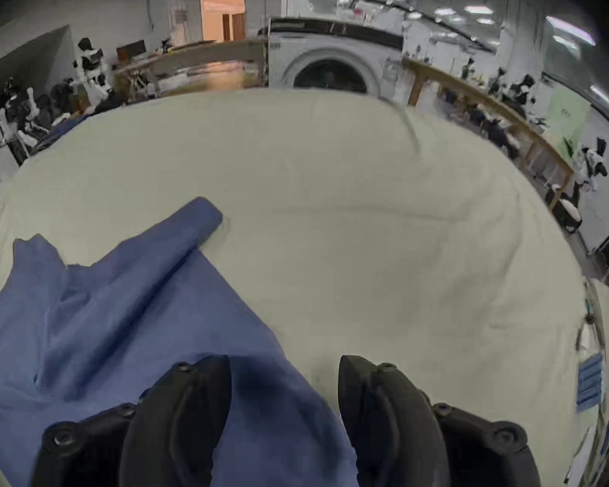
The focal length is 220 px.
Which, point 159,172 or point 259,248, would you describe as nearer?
point 259,248

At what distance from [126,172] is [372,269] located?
0.357 metres

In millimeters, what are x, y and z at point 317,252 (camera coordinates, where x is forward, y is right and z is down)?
(185, 11, 8)

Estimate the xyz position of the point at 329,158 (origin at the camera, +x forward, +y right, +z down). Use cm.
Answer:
(27.4, 3.4, -11.1)

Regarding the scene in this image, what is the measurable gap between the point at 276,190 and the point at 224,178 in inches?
2.55

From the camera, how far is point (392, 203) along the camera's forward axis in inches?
9.07

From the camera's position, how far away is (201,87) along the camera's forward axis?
1115mm

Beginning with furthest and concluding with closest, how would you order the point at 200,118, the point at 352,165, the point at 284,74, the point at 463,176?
1. the point at 284,74
2. the point at 200,118
3. the point at 463,176
4. the point at 352,165

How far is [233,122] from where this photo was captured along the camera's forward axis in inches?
13.71

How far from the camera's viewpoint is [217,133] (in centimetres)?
31.4

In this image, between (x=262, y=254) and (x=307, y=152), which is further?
(x=307, y=152)

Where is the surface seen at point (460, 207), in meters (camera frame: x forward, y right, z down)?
(0.247, 0.210, -0.052)

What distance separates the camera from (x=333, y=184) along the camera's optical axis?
9.45 inches

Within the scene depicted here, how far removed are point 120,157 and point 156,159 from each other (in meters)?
0.104

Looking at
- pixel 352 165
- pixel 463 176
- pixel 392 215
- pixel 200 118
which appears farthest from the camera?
pixel 200 118

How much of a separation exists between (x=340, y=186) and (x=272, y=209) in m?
0.083

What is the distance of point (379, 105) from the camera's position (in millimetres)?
492

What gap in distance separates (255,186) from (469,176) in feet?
1.174

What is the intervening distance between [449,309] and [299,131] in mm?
318

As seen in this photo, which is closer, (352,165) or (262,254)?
(262,254)

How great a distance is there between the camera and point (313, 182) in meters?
0.239

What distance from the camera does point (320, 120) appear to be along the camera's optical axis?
366 mm

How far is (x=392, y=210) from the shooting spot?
22.3 cm
